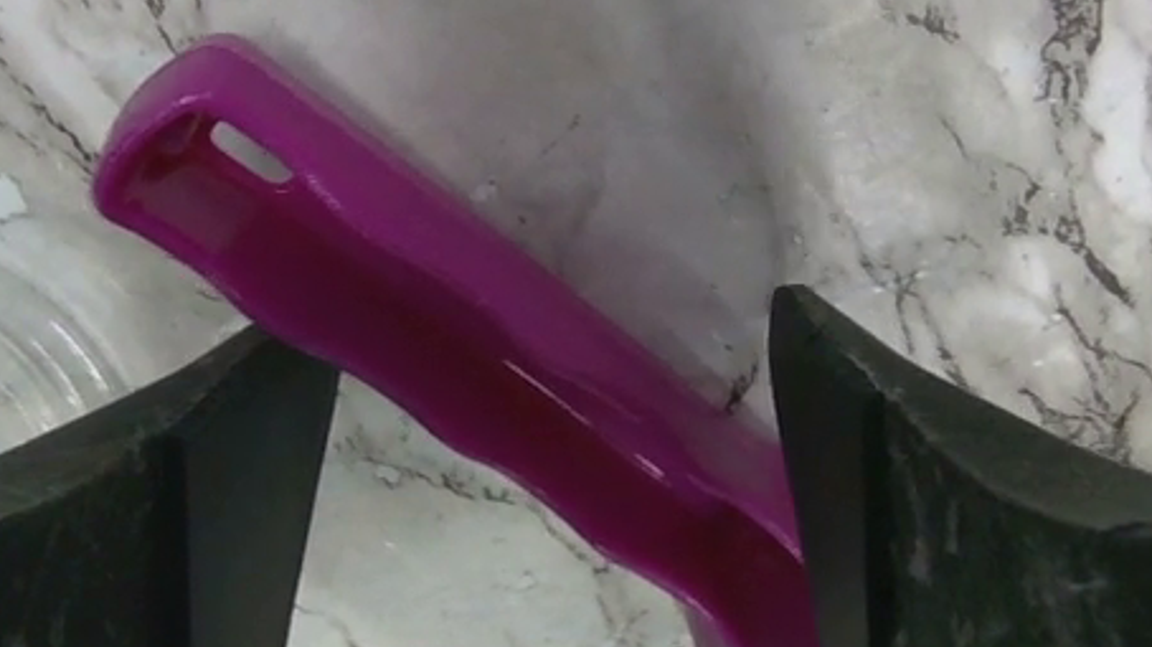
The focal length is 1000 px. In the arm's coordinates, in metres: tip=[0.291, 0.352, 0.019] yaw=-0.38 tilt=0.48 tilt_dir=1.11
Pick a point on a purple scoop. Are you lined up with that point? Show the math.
Purple scoop: at (465, 326)
Where the gripper would land: (560, 309)
Error right in the image ~ -0.012 m
Error up in the image ~ 0.013 m
Image right, in the arm's axes = (cos(yaw), sin(yaw)) = (cos(-0.38), sin(-0.38)) = (0.929, -0.371)
Image up, in the arm's axes = (-sin(yaw), cos(yaw)) = (0.371, 0.929)
Move = error right * image right + error up * image up = -0.012 * (0.929, -0.371) + 0.013 * (0.371, 0.929) = (-0.006, 0.017) m
New position = tip + move = (0.291, 0.352) + (-0.006, 0.017) = (0.285, 0.369) m
Distance to move = sqrt((-0.006)**2 + 0.017**2) = 0.018 m
Lined up (within 0.02 m)? 0.018 < 0.02, so yes
